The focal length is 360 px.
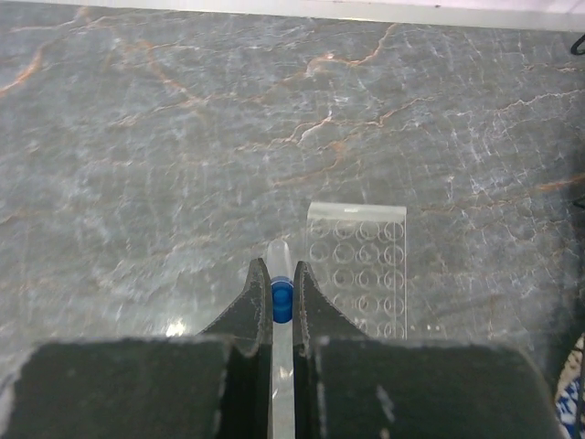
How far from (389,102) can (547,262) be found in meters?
0.198

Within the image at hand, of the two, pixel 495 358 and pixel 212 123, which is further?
pixel 212 123

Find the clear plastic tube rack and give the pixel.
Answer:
(356, 270)

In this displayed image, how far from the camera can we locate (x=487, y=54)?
0.347 metres

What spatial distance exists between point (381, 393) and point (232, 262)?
275mm

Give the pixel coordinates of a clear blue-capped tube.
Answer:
(281,302)

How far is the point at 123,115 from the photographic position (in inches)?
12.78

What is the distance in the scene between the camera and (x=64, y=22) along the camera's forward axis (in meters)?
0.342

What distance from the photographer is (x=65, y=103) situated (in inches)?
12.81

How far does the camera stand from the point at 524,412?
0.030m

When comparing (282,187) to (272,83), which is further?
(272,83)

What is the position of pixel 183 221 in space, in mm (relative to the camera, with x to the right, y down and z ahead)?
(-92, 1, 306)

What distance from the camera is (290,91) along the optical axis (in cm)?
33.4

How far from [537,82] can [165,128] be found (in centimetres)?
35.7

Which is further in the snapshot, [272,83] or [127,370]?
[272,83]

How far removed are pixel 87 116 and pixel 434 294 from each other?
1.132 ft

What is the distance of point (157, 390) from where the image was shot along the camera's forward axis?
32 millimetres

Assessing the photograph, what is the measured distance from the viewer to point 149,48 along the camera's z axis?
0.339 meters

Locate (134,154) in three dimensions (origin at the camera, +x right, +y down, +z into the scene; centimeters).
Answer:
(-13.9, -5.9, 31.7)
